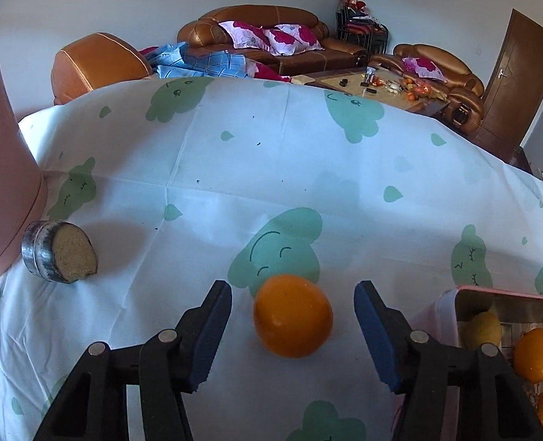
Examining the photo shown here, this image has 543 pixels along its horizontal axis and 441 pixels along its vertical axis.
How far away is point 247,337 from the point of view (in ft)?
0.389

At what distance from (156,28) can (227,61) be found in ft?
4.357

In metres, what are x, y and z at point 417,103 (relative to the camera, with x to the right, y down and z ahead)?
(0.947, -0.772, 1.353)

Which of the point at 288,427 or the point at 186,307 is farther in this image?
the point at 186,307

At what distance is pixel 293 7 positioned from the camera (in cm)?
242.4

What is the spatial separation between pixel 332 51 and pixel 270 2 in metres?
0.980

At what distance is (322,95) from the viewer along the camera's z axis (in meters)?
0.167

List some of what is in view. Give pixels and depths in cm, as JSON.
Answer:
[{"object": "orange", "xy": [293, 315], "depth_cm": 9.4}, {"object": "yellowish fruit", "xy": [481, 328], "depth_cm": 9.8}]

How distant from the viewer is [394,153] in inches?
6.23

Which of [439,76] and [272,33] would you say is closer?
[272,33]

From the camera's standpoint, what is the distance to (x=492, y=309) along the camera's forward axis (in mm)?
101

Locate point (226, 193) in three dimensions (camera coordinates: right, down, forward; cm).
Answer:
(-2.9, -1.7, 16.1)

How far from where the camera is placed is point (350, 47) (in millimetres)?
2545

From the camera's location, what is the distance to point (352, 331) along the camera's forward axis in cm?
12.2

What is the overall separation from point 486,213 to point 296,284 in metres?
0.169

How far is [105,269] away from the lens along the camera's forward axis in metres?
0.134

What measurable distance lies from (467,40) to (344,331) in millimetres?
4273

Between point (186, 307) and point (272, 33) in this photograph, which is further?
point (272, 33)
